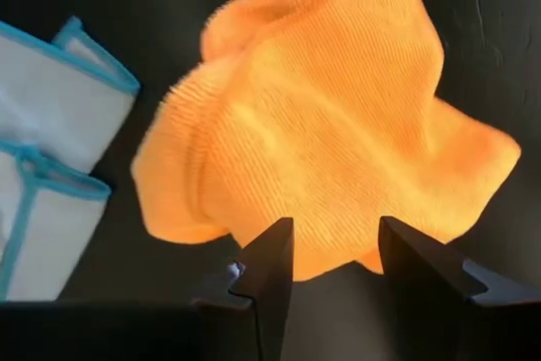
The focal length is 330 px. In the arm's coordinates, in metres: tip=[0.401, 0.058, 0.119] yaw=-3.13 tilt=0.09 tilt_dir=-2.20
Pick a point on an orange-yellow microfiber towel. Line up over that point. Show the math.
Orange-yellow microfiber towel: at (316, 130)
Spot straight below the gripper: (329, 187)
Offset right in the image: about -0.006 m
Offset up in the image: about 0.025 m
Image right, in the arm's axes = (cos(yaw), sin(yaw)) = (cos(-3.13), sin(-3.13)) = (-1.000, -0.012)
Image up, in the arm's axes = (-sin(yaw), cos(yaw)) = (0.012, -1.000)
Move = offset right * image right + offset up * image up = -0.006 * (-1.000, -0.012) + 0.025 * (0.012, -1.000) = (0.006, -0.025) m
Goal = tip + move = (0.401, 0.058) + (0.006, -0.025) = (0.407, 0.033) m
Distance to move = sqrt(0.006^2 + (-0.025)^2) = 0.026 m
Lined up before the move (within 0.02 m)? 0.026 >= 0.02, so no
